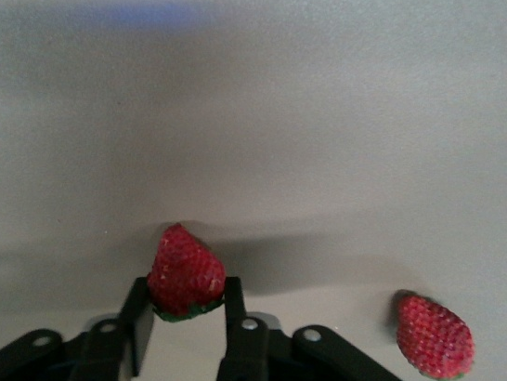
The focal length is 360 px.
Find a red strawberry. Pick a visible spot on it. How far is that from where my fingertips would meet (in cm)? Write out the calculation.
Where the fingertips would meet: at (188, 299), depth ≈ 16.4 cm
Red strawberry: at (435, 343), depth ≈ 15.6 cm
Forward = object depth − fingertip depth = 15.6 − 16.4 = -0.8 cm
Right of the fingertips ≈ 10.9 cm
Down from the fingertips ≈ 1.7 cm
Straight-line distance = √(forward² + right² + down²) = √((-0.8)² + 10.9² + 1.7²) = 11.1 cm
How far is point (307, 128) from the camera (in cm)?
13.4
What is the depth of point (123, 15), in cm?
11.6
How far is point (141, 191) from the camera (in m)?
0.14
